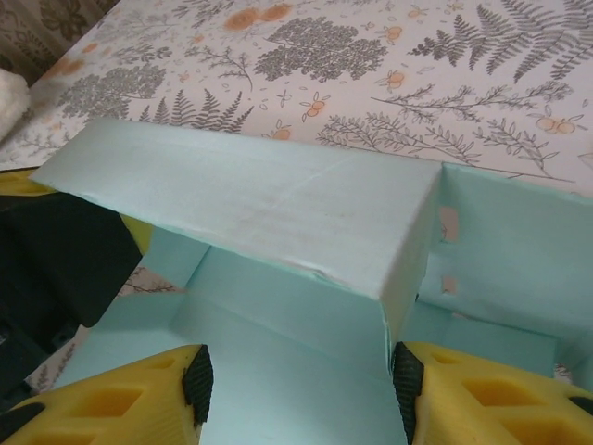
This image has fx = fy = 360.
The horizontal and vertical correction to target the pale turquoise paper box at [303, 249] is 0.0 inches to the left and 1.3 inches up.
